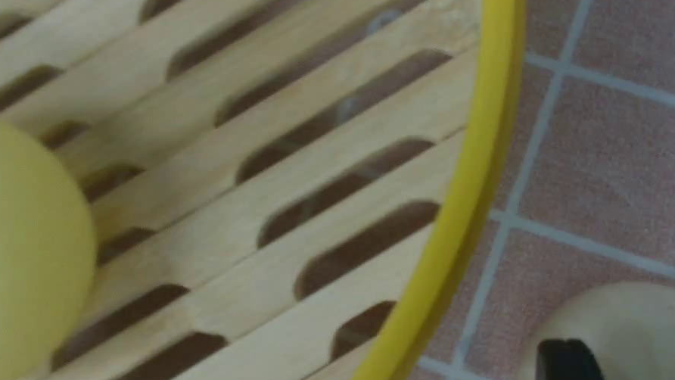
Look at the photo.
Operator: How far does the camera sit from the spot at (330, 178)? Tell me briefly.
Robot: Roughly 15.4 cm from the viewpoint.
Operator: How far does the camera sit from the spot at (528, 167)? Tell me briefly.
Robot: Roughly 17.1 cm from the viewpoint.
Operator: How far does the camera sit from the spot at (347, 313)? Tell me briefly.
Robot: Roughly 14.6 cm from the viewpoint.
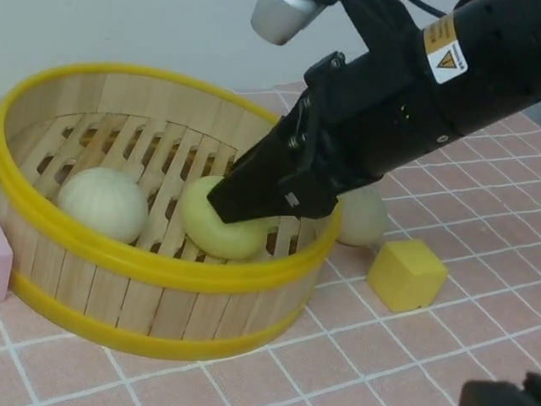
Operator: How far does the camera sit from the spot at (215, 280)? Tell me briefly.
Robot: Roughly 39.3 cm from the viewpoint.
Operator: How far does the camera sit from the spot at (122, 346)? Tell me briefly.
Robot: Roughly 41.1 cm from the viewpoint.
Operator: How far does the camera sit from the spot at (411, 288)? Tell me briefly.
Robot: Roughly 51.7 cm from the viewpoint.
